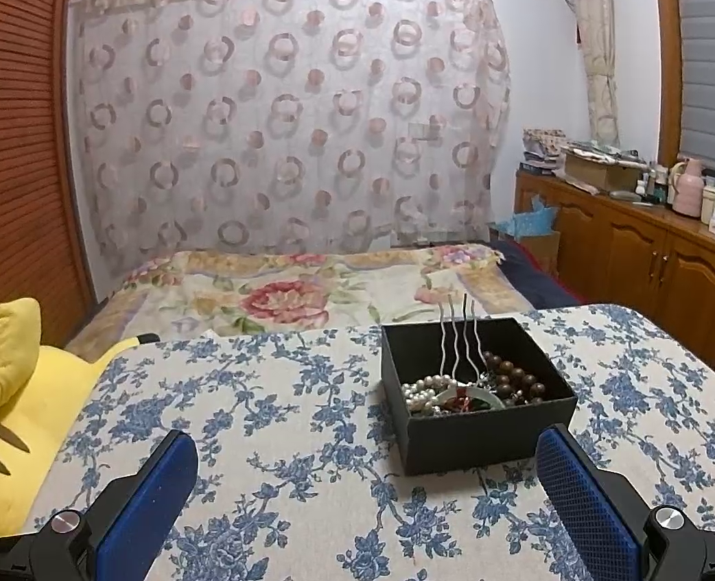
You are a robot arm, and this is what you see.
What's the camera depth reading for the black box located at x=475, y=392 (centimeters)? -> 33.5
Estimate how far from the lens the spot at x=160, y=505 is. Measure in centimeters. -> 8.1
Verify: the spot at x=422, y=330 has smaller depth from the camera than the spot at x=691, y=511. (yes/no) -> No
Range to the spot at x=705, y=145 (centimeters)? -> 136.7
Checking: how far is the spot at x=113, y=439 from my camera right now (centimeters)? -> 30.8
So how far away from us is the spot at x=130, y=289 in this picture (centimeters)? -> 122.5
